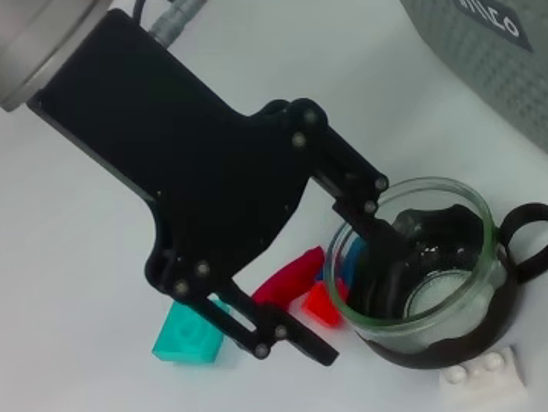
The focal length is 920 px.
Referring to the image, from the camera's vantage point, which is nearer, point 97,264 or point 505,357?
point 505,357

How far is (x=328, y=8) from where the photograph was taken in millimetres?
604

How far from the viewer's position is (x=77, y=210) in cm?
61.3

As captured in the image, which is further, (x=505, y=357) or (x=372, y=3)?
(x=372, y=3)

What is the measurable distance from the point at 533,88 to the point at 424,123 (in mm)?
122

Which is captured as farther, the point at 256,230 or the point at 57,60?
the point at 256,230

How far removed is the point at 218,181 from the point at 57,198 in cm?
32.0

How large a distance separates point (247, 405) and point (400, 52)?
0.225 meters

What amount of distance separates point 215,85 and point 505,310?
30.1 cm

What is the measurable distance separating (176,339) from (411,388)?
133 mm

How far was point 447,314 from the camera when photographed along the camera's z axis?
1.182ft

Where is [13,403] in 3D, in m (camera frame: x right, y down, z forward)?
(-0.144, 0.109, 0.531)

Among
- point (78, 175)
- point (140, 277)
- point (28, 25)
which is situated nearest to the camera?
point (28, 25)

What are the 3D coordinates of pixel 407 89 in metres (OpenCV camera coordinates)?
(0.075, -0.065, 0.516)

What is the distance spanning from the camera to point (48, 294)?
57.5cm

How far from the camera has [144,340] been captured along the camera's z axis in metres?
0.506

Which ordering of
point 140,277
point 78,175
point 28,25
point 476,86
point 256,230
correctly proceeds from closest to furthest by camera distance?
1. point 28,25
2. point 256,230
3. point 476,86
4. point 140,277
5. point 78,175

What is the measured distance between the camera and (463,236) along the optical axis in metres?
0.406

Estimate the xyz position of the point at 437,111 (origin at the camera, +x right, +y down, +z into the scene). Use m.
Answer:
(0.088, -0.051, 0.494)

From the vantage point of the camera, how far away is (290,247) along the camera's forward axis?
0.491m

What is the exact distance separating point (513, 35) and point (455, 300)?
0.105 meters

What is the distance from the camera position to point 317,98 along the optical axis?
0.553 m

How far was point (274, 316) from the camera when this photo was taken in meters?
0.371
